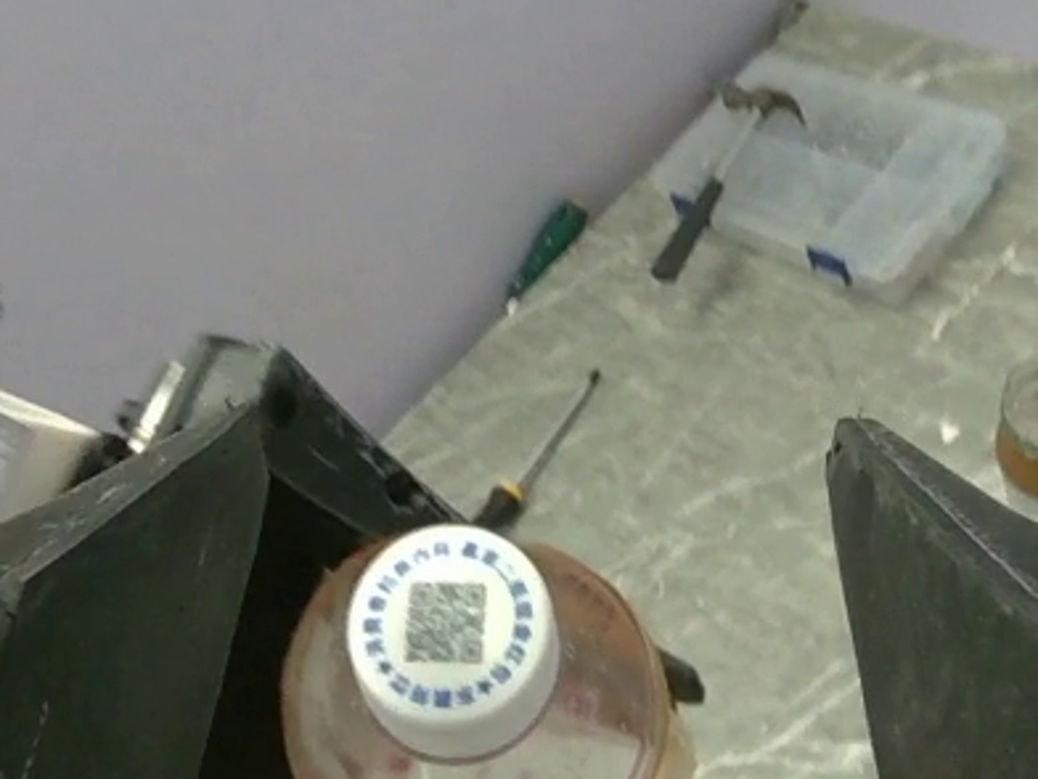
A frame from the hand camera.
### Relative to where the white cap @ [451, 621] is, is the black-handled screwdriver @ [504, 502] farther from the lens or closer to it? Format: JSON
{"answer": "farther"}

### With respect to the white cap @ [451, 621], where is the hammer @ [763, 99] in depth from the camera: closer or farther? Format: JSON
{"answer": "farther"}

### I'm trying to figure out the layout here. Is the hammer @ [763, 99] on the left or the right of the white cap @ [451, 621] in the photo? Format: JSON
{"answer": "right"}

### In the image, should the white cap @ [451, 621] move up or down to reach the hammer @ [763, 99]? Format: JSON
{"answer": "up"}

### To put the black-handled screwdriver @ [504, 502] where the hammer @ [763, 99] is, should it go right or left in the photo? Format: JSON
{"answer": "right"}

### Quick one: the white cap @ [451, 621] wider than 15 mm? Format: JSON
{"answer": true}

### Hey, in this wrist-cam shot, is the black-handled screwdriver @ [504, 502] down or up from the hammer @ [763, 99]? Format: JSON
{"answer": "down"}

